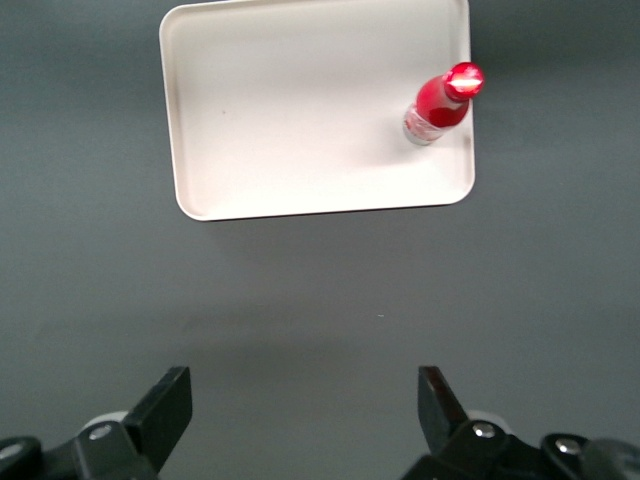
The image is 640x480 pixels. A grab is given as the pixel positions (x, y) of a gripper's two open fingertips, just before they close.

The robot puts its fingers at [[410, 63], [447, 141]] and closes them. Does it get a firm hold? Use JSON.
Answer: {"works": false, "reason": "slips"}

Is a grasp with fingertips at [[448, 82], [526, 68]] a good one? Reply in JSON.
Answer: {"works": false, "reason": "finger_hits_object"}

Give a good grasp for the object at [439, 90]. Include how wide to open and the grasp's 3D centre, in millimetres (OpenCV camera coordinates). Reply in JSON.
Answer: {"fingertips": [[430, 53], [465, 133]], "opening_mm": 75, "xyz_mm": [108, -128, 335]}

